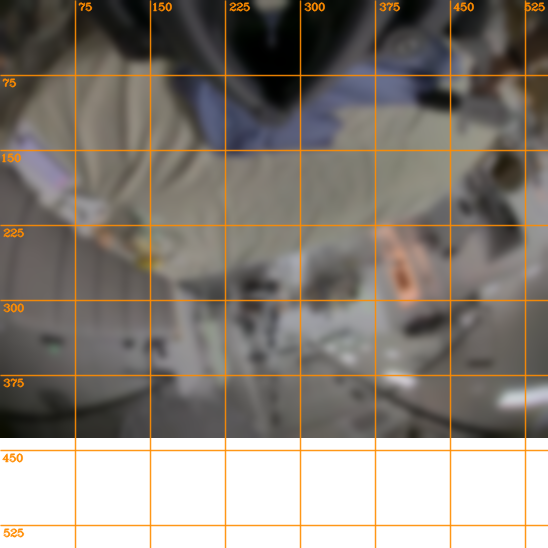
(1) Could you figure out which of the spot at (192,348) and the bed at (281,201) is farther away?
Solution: The spot at (192,348)
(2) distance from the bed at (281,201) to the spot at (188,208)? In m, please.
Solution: 0.27 metres
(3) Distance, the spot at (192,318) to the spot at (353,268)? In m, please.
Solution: 5.28 metres
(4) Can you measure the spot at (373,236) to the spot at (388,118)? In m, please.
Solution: 3.70 metres
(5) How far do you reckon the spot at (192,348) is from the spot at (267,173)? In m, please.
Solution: 3.52 metres
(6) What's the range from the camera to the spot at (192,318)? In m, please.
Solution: 3.23 metres
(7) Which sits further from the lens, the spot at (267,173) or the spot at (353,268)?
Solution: The spot at (353,268)
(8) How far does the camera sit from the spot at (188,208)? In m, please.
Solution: 0.50 metres
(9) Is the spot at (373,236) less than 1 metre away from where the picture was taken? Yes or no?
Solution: No
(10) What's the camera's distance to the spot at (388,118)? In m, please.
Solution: 0.37 metres
